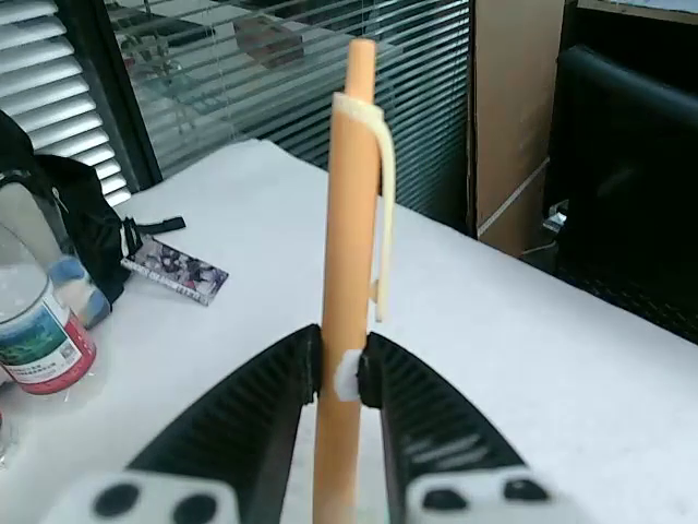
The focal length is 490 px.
I want to know how far the bottle seen at 38,328 is from the camera. About 14.2 inches
Give the depth of the desk seen at 545,371 relative to the camera. About 18.6 inches
How far apart are the booklet seen at 175,270 and the bottle seen at 38,328 in real space, point to point? About 7.2 inches
Estimate the distance from the camera to the booklet seen at 175,270. About 21.1 inches
Tell me if the pen seen at 351,273 is nearer to the camera than 2 inches. (yes/no) No
Does pixel 565,34 or pixel 41,337 sit farther from the camera? Pixel 565,34
How far is pixel 399,81 from me, looking through this camera? About 42.8 inches
